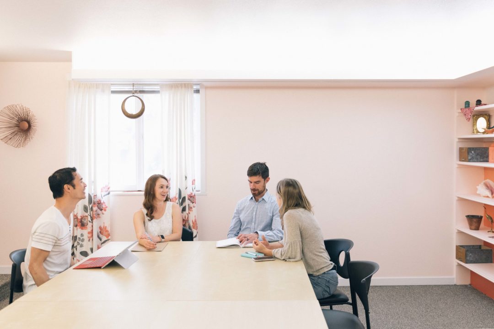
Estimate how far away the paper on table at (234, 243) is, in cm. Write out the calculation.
Edges: (216, 243), (252, 243)
Actual size: about 30.9 cm
Size in the image = 252 - 216 = 36 px
Focal length: about 380 px
Distance from the camera = focal length * actual size / size in the image = 380 * 30.9 / 36 = 326.2 cm
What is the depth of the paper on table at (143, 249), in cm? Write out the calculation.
Edges: (131, 248), (165, 246)
Actual size: about 28.9 cm
Size in the image = sqrt((165 - 131)^2 + (248 - 246)^2) = 34 px
Distance from the camera = focal length * actual size / size in the image = 380 * 28.9 / 34 = 323.0 cm
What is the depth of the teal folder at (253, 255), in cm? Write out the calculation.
Edges: (241, 254), (264, 256)
Actual size: about 17.8 cm
Size in the image = sqrt((264 - 241)^2 + (256 - 254)^2) = 23 px
Distance from the camera = focal length * actual size / size in the image = 380 * 17.8 / 23 = 294.1 cm
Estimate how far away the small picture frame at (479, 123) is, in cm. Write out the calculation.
Edges: (481, 114), (481, 133)
Actual size: about 23.0 cm
Size in the image = 133 - 114 = 19 px
Distance from the camera = focal length * actual size / size in the image = 380 * 23.0 / 19 = 460.0 cm
